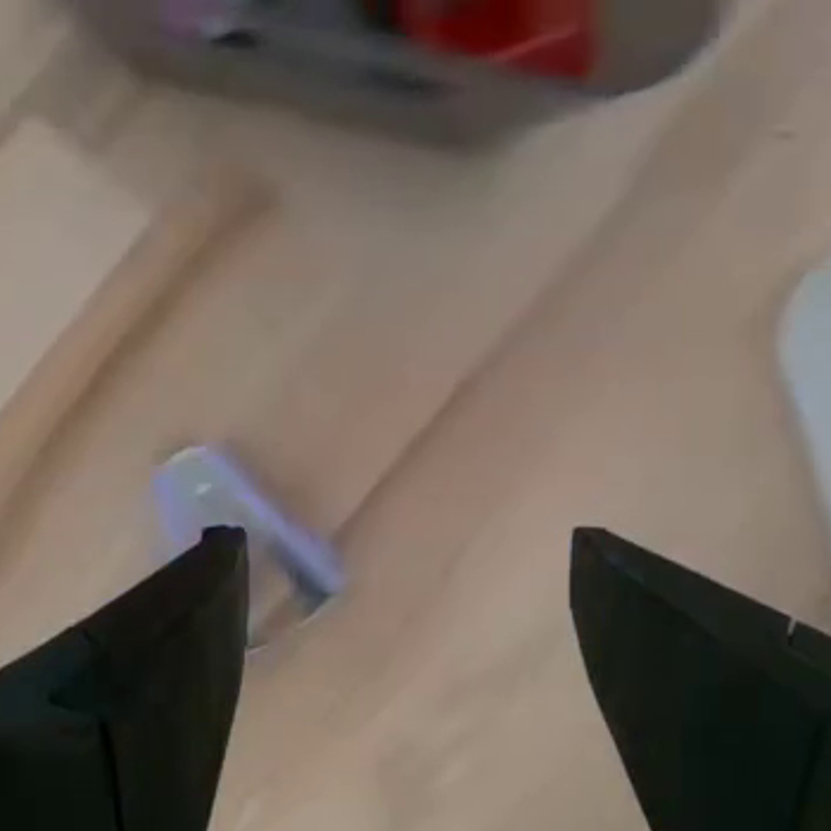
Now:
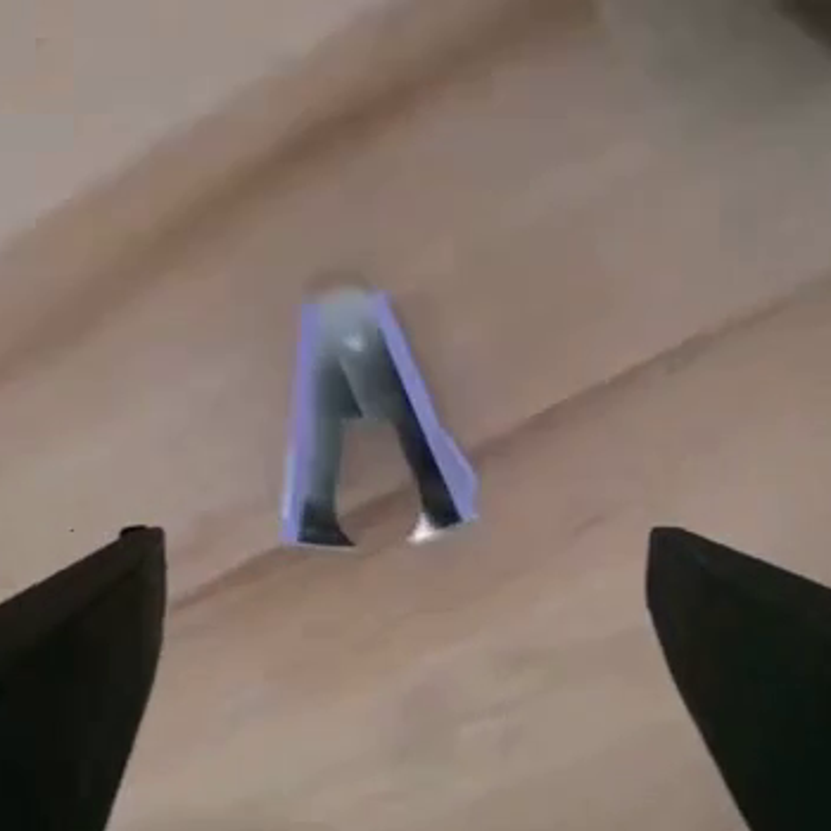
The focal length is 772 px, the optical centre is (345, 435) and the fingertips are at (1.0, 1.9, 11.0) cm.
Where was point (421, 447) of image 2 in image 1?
[285, 549]
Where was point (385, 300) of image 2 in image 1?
[212, 448]
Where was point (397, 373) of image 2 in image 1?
[243, 500]
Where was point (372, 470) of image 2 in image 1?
[262, 582]
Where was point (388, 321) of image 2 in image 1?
[220, 463]
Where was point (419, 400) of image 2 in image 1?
[268, 514]
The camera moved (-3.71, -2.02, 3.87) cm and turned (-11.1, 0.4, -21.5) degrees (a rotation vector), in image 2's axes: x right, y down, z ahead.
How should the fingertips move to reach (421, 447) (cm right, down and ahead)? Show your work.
Same point in image 1: (285, 549)
Lens distortion: small
With the camera's turn undone = (285, 549) rotated by (11.1, -0.4, 21.5) degrees = (270, 371)
Disparity in x = 270 − 421 = -151 px
Pixels from centre = 270 − 345 = -75 px
Depth = (focal length × move right − pixels from centre × move ahead) ÷ disparity = (772 × (-3.71) − (-75) × 3.87) ÷ (-151) = (-2864.12 − (-290.25)) ÷ (-151) = -2573.87 ÷ (-151) = 17.0 cm
Right of the camera = (x − centre x) × depth ÷ focal length = (421 − 345) × 17.0 ÷ 772 = 1.7 cm
Down from the camera = (y − centre y) × depth ÷ focal length = (447 − 435) × 17.0 ÷ 772 = 0.3 cm
From the fingertips = (right, down, depth) − fingertips = (1.7, 0.3, 17.0) − (1.0, 1.9, 11.0) = (0.7, -1.6, 6.0) cm
Between the fingers? no
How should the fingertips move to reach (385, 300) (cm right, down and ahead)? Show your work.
Same point in image 1: (212, 448)
Lens distortion: small
With the camera's turn undone = (212, 448) rotated by (11.1, -0.4, 21.5) degrees = (236, 248)
Disparity in x = 236 − 385 = -149 px
Pixels from centre = 236 − 345 = -109 px
Depth = (focal length × move right − pixels from centre × move ahead) ÷ disparity = (772 × (-3.71) − (-109) × 3.87) ÷ (-149) = (-2864.12 − (-421.83)) ÷ (-149) = -2442.29 ÷ (-149) = 16.4 cm
Right of the camera = (x − centre x) × depth ÷ focal length = (385 − 345) × 16.4 ÷ 772 = 0.8 cm
Down from the camera = (y − centre y) × depth ÷ focal length = (300 − 435) × 16.4 ÷ 772 = -2.9 cm
From the fingertips = (right, down, depth) − fingertips = (0.8, -2.9, 16.4) − (1.0, 1.9, 11.0) = (-0.2, -4.8, 5.4) cm
Between the fingers? no
